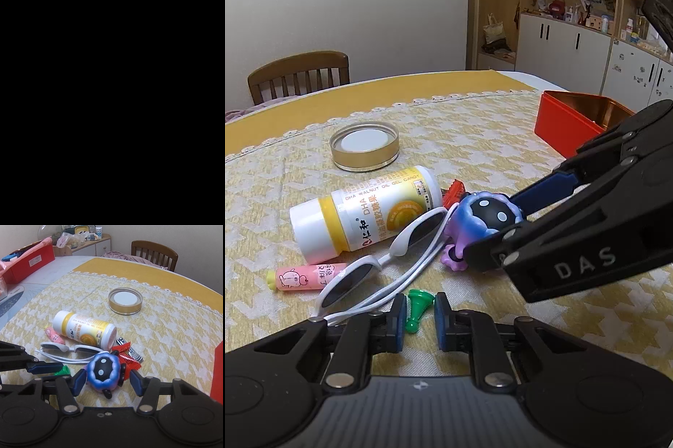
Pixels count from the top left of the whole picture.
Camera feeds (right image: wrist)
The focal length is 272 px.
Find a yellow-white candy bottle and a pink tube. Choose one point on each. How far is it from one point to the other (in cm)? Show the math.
Yellow-white candy bottle: at (367, 211), depth: about 17.5 cm
Pink tube: at (301, 278), depth: about 16.7 cm
Difference across the image: about 6.3 cm
Depth difference = 17.5 - 16.7 = 0.8 cm
Distance = sqrt(difference across the image^2 + depth difference^2) = sqrt(6.3^2 + 0.8^2) = 6.4 cm
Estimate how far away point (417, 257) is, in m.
0.196
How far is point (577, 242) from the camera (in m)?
0.069
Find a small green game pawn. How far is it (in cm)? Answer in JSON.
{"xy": [416, 309], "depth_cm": 16.0}
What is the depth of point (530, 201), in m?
0.171
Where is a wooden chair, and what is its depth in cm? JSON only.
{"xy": [299, 76], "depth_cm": 89.5}
